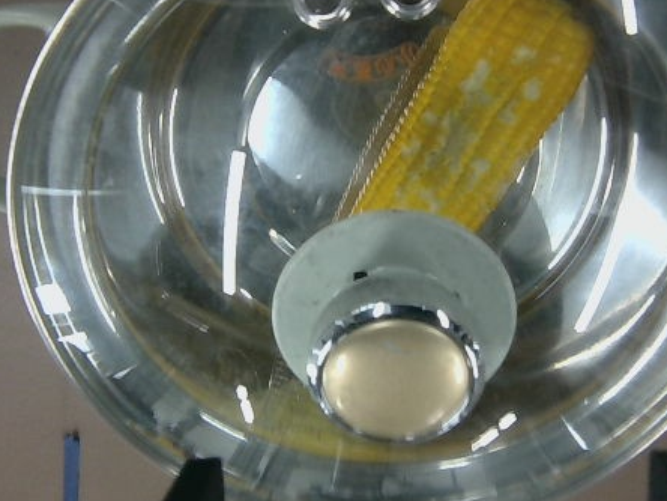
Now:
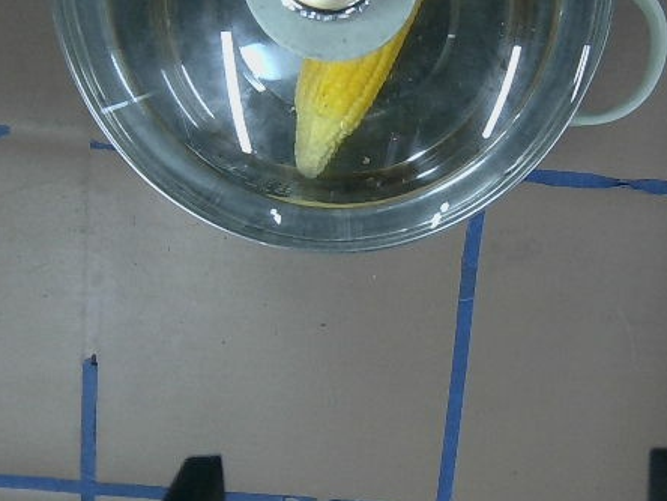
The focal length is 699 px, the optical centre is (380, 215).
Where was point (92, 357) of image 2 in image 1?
[74, 433]
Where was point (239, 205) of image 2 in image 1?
[247, 457]
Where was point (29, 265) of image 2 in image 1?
[3, 344]
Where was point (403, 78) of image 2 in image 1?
hidden
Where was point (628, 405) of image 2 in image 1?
out of view
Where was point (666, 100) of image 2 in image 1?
out of view
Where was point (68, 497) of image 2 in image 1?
out of view
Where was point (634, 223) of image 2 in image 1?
out of view
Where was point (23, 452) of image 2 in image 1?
out of view
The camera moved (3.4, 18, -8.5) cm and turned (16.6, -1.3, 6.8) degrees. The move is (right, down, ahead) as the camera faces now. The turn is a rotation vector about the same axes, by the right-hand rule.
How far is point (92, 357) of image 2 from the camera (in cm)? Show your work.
Match in image 1: (74, 433)
Lens distortion: small
Without the rotation = (74, 433) rotated by (-16.6, 1.3, -6.8) degrees = (91, 723)
Shift in y = 723 − 357 = 366 px
Pixels from centre = 723 − 215 = 508 px
Depth = (focal length × move down − pixels from centre × move ahead) ÷ shift = (699 × 18 − 508 × (-8.5)) ÷ 366 = (12582 − (-4318)) ÷ 366 = 16900 ÷ 366 = 46.2 cm
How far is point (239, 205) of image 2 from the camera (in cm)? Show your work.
Match in image 1: (247, 457)
Lens distortion: small
Without the rotation = (247, 457) rotated by (-16.6, 1.3, -6.8) degrees = (290, 732)
Shift in y = 732 − 205 = 527 px
Pixels from centre = 732 − 215 = 517 px
Depth = (focal length × move down − pixels from centre × move ahead) ÷ shift = (699 × 18 − 517 × (-8.5)) ÷ 527 = (12582 − (-4394.5)) ÷ 527 = 16976.5 ÷ 527 = 32.2 cm
